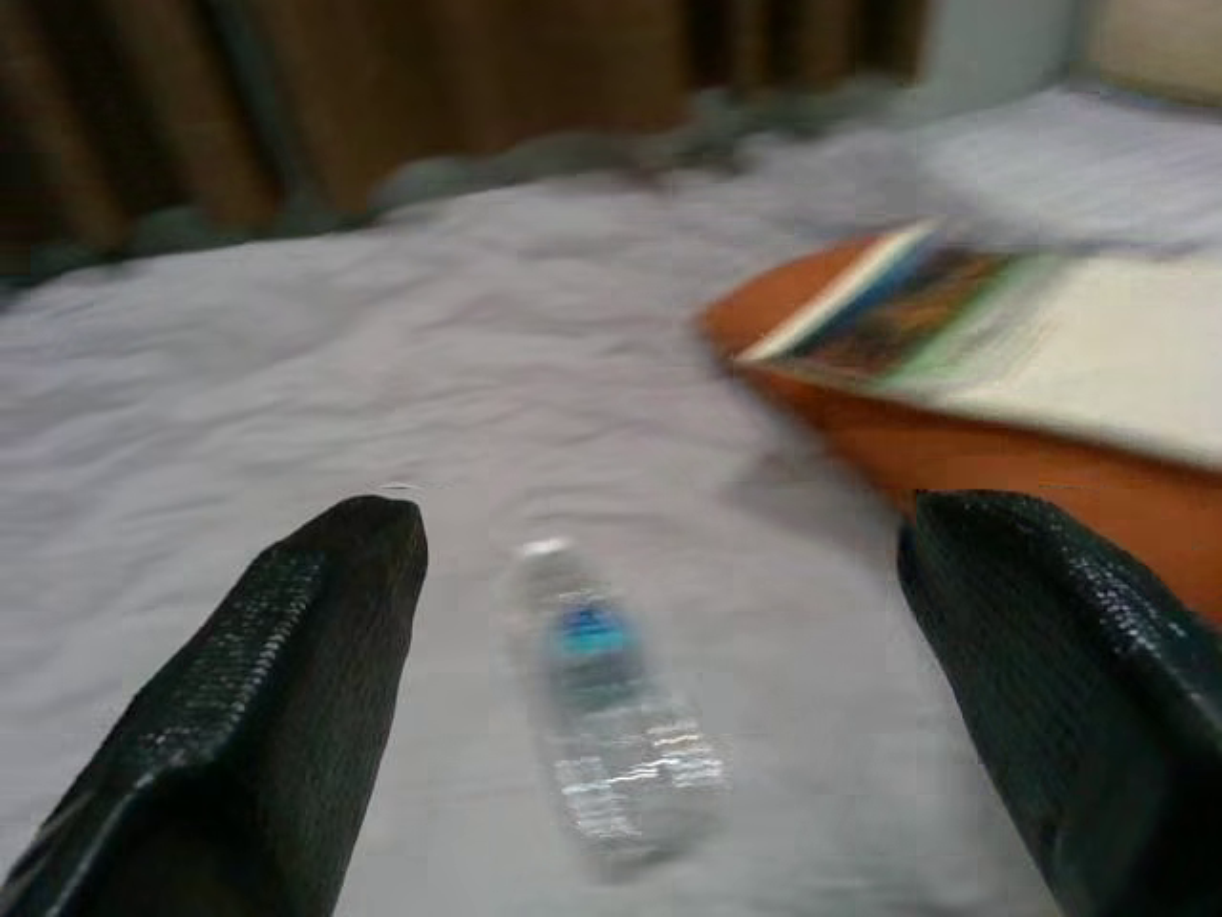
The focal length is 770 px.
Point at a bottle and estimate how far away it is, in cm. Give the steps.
Pixel: (606, 717)
Endpoints: (539, 738), (654, 666)
Apparent span = sqrt((654 - 539)^2 + (738 - 666)^2) = 136 px
Real span ≈ 8.0 cm
Depth = focal length * real span / apparent span = 770 * 8.0 / 136 = 45.3 cm
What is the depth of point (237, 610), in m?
0.069
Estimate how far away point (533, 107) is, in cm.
99.2
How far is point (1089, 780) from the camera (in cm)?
6.7
